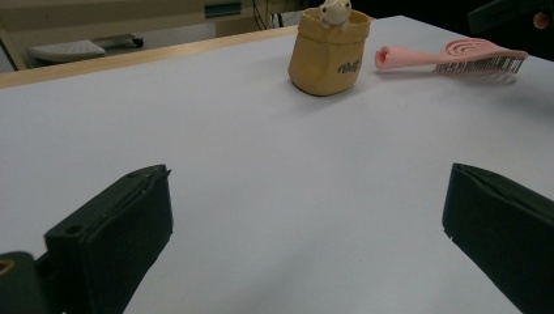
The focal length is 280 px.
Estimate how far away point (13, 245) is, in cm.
16.1
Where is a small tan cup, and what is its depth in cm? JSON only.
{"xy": [328, 52], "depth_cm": 29.0}
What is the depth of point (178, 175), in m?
0.213
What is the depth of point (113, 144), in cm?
23.4
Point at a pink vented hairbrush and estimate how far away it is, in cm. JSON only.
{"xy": [469, 55], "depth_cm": 38.4}
